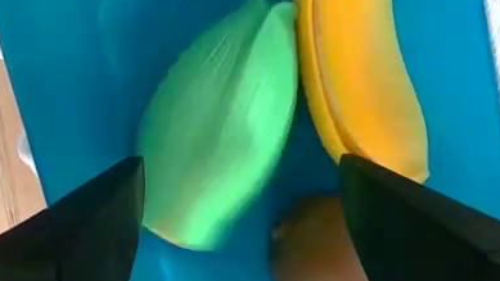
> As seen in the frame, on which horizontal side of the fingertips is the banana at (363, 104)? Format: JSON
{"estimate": "right"}
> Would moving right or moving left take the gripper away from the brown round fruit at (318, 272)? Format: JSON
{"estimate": "left"}
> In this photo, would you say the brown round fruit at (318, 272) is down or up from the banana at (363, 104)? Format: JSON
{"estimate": "down"}
